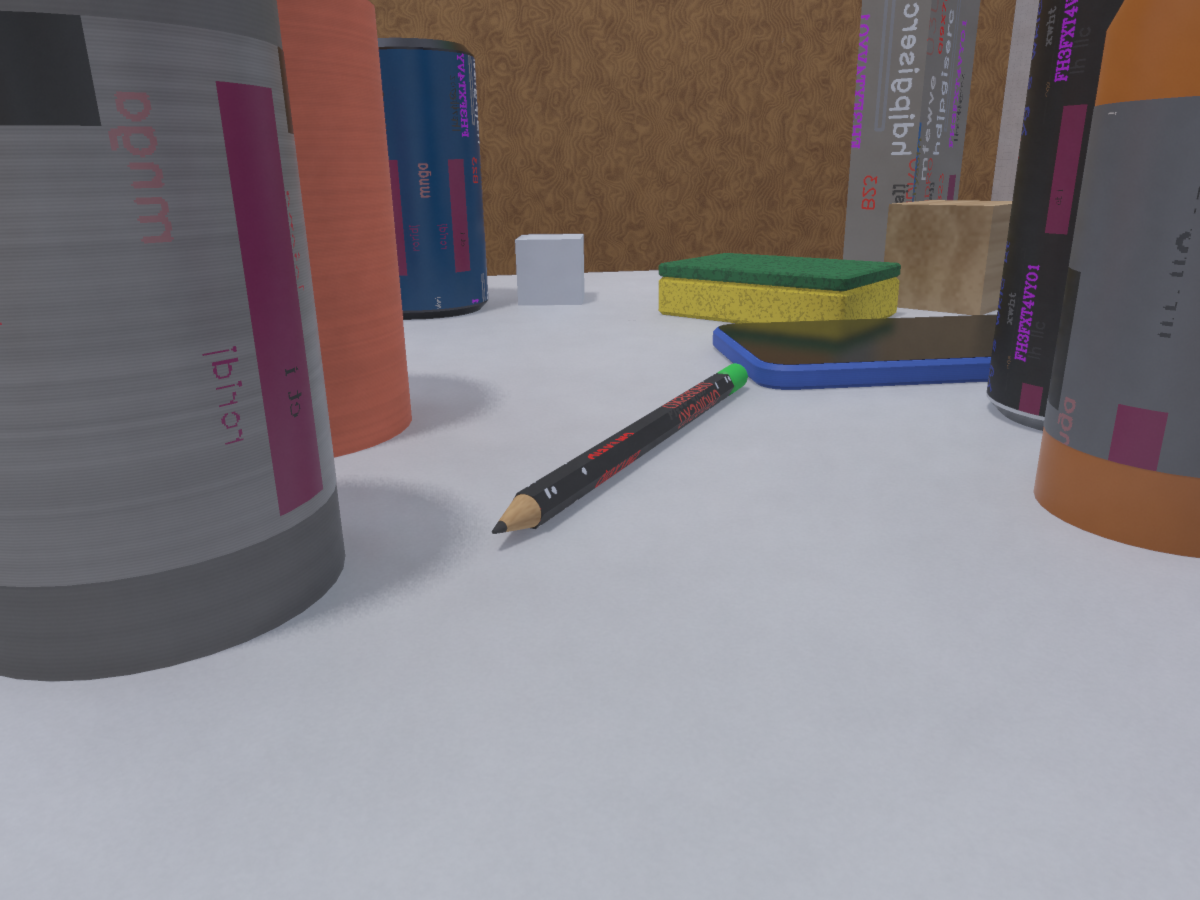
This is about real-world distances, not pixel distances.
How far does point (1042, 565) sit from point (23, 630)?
16.2 cm

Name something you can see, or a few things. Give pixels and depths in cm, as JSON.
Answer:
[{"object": "can", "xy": [435, 175], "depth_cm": 38.2}, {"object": "pencil", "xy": [615, 453], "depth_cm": 19.1}]

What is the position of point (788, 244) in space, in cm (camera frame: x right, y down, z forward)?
(19.3, -21.0, 86.1)

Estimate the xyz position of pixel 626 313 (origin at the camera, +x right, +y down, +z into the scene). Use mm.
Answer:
(13, -66, 410)

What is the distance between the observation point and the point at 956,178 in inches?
21.19

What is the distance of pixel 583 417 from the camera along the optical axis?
0.241 metres

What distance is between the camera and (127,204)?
105mm

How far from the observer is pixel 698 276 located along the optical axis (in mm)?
383

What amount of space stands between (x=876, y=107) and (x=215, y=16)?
0.443m

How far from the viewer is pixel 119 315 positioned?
0.107m

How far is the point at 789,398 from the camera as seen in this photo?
257mm

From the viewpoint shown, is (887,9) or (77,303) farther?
(887,9)

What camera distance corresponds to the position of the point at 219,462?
0.393 feet

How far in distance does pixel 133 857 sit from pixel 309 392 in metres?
0.070

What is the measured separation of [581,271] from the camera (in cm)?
43.4

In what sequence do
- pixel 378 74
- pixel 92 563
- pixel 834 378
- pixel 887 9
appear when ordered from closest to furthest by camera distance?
pixel 92 563 → pixel 378 74 → pixel 834 378 → pixel 887 9

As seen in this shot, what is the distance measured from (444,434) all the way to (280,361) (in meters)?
0.102
